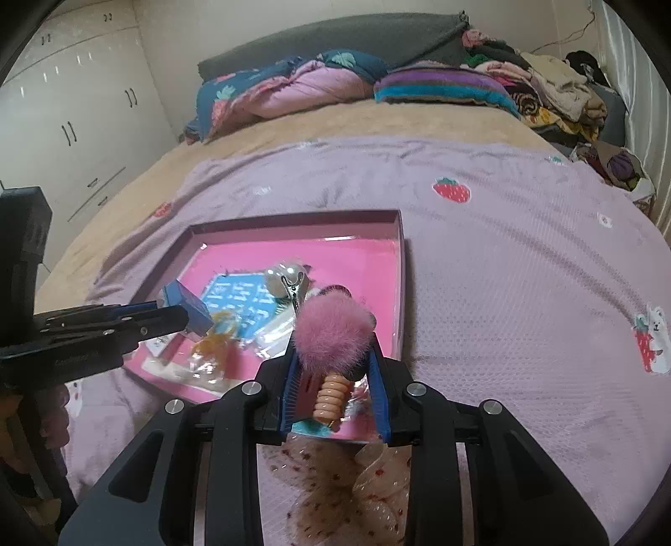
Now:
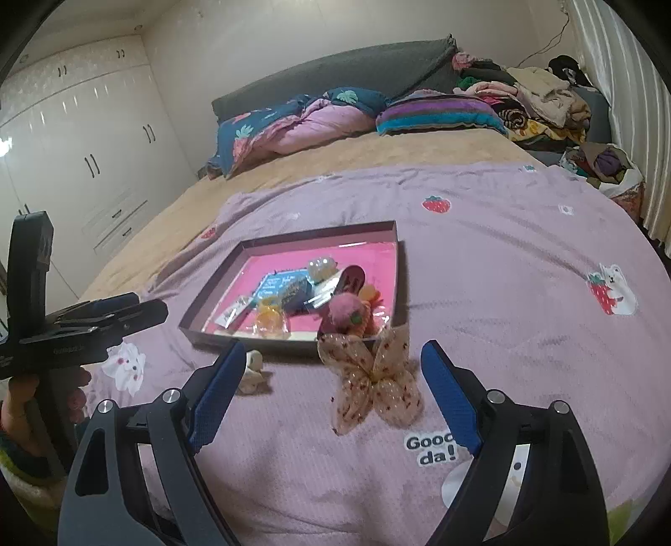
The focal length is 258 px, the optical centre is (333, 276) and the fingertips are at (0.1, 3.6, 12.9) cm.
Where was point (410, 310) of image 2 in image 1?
[418, 363]
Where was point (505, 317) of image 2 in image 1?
[551, 387]
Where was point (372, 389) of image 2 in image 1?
[349, 505]
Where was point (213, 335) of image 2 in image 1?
[139, 368]
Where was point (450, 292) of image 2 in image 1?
[479, 337]
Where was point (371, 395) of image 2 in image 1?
[347, 512]
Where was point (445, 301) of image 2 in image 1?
[470, 354]
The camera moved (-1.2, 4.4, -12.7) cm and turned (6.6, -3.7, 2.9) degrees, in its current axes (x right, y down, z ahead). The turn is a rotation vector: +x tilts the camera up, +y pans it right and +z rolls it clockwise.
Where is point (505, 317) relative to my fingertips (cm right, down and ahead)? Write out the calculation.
Same point in image 1: (551, 387)
Lens distortion: too large to triangulate
Estimated depth ~ 23.9 cm
Right of the camera ~ 19.3 cm
Down from the camera ~ 4.7 cm
From the fingertips = (right, down, depth) - fingertips = (19.3, 4.7, 23.9) - (0.1, 3.6, 12.9) = (19.2, 1.1, 11.0) cm
If I closed now, would that point be between the fingertips? no
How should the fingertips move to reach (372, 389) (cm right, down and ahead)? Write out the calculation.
Same point in image 1: (349, 505)
Lens distortion: too large to triangulate
Estimated depth ~ 21.9 cm
Right of the camera ~ 3.6 cm
Down from the camera ~ 10.5 cm
From the fingertips = (right, down, depth) - fingertips = (3.6, 10.5, 21.9) - (0.1, 3.6, 12.9) = (3.5, 6.9, 9.0) cm
If I closed now, would that point be between the fingertips? no
